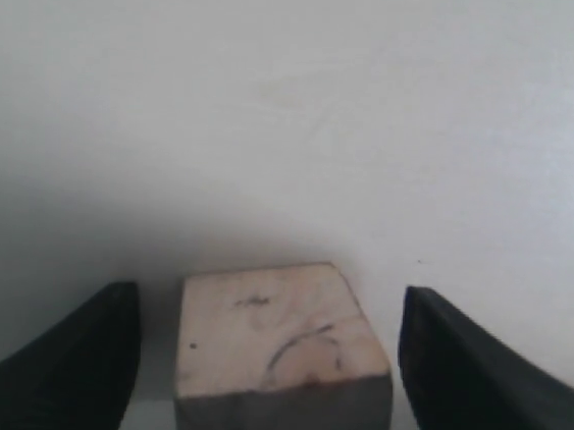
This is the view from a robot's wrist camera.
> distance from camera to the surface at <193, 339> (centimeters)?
Close to 10.0 centimetres.
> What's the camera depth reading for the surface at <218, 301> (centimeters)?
Around 11.2 centimetres.
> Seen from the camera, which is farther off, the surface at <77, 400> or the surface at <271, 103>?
the surface at <271, 103>
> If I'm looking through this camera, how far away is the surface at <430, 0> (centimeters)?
10.6 centimetres, roughly.
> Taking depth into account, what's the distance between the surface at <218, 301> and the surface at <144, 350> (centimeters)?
About 3.1 centimetres, straight-line.
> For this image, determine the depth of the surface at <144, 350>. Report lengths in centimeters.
Somewhere near 13.0 centimetres.
